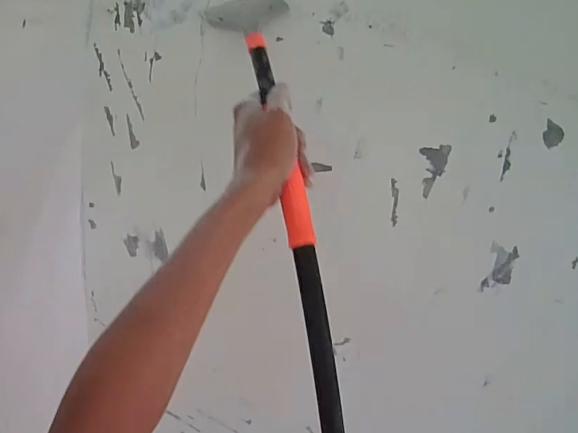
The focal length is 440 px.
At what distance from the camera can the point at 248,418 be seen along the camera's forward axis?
31.11 inches

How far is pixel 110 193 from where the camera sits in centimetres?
63.2

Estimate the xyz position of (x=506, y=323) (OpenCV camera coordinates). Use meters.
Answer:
(0.333, 0.147, 0.586)

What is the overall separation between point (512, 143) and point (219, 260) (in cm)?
38.9

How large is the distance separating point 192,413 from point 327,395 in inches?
22.15

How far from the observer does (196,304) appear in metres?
0.340

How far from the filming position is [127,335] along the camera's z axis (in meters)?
0.311

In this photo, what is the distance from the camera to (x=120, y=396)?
294 mm

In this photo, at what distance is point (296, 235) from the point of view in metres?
0.407

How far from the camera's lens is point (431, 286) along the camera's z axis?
586mm

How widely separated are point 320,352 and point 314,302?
46 mm

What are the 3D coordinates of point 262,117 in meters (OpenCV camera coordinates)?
(-0.022, -0.092, 0.398)

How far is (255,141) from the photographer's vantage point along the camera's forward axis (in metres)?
0.393

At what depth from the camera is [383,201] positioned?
21.99 inches

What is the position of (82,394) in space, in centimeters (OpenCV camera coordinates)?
(-15.5, 13.4, 28.5)

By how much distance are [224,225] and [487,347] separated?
483 millimetres
